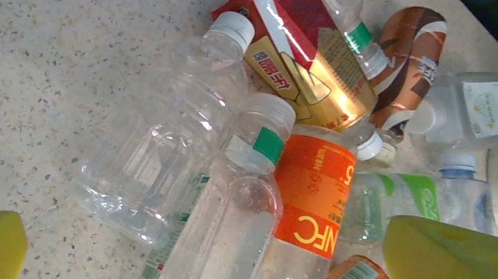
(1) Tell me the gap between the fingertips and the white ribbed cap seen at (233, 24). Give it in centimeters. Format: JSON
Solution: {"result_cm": 18.5}
